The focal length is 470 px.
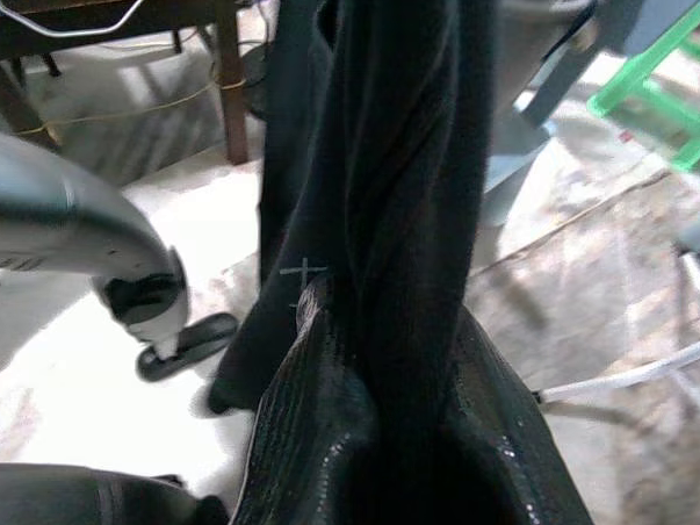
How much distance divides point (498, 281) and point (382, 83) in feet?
3.334

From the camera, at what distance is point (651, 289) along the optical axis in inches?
42.26

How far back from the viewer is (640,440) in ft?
3.015

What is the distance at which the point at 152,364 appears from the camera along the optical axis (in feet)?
2.646

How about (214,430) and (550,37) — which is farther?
(214,430)

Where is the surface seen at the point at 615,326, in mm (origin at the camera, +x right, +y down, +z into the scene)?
(578, 140, 1015)

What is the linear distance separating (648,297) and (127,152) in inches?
48.04

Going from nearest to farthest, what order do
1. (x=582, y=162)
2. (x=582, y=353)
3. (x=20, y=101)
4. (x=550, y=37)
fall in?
(x=550, y=37) < (x=20, y=101) < (x=582, y=353) < (x=582, y=162)

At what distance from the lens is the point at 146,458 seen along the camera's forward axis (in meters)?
0.776

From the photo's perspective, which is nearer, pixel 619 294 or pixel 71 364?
pixel 71 364

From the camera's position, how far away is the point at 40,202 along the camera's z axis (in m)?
0.319

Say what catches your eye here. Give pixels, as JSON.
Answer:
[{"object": "black cloth", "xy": [403, 211]}]

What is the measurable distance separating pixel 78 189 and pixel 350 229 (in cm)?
35.9

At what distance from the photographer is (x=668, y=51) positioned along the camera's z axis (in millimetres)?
1144

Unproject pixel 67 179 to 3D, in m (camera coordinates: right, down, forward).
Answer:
(-0.213, -0.063, 0.348)

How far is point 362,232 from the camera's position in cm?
6.5

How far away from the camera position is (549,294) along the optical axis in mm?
1028

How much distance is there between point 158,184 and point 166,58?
39.5 cm
